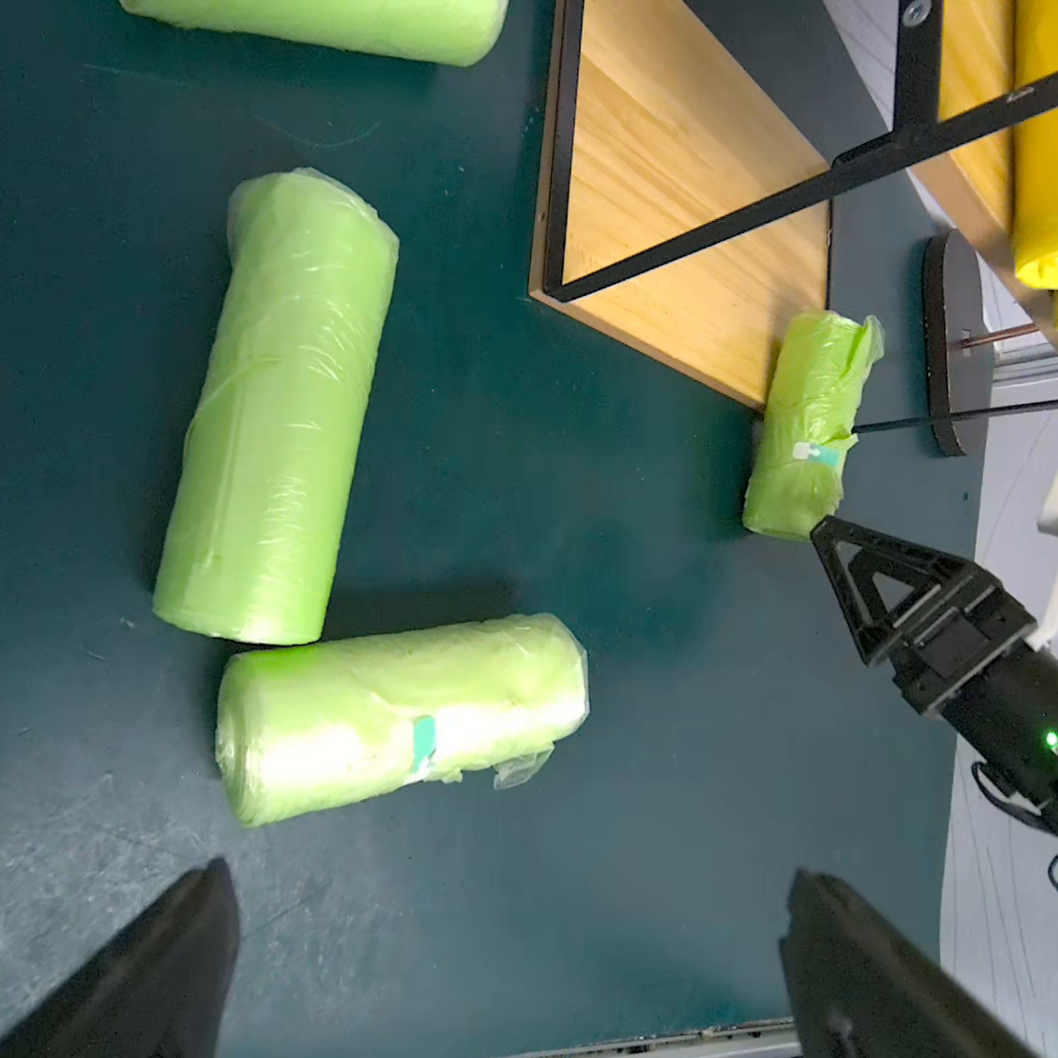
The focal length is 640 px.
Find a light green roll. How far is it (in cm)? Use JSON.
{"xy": [362, 717], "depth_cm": 20.9}
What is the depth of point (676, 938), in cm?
38.3
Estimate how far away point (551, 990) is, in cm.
32.0
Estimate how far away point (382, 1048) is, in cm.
26.2
